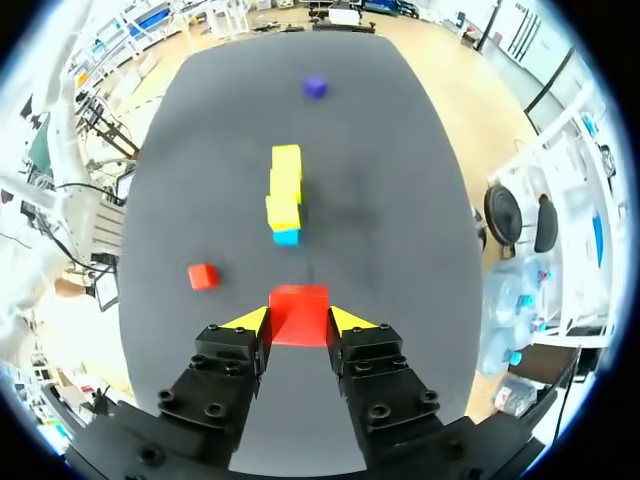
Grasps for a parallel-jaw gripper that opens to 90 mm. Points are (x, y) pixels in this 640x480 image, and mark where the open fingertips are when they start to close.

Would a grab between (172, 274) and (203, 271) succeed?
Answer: No

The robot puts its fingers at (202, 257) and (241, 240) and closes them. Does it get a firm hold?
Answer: No

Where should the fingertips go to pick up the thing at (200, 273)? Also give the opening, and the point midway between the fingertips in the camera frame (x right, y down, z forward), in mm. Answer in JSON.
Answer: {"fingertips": [[199, 256], [215, 300]], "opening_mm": 71, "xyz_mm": [-146, 66, 282]}

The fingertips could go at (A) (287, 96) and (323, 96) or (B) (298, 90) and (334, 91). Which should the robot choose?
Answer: B

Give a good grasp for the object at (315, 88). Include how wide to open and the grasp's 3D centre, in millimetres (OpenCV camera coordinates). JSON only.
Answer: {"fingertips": [[304, 84], [328, 98]], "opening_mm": 70, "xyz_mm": [18, -283, 352]}

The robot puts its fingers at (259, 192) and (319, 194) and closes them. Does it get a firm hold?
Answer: Yes

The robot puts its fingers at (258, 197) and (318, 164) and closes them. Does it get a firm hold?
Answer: Yes

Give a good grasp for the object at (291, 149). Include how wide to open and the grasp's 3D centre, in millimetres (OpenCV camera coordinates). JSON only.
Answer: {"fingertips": [[266, 194], [311, 194]], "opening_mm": 53, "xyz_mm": [-21, -46, 248]}

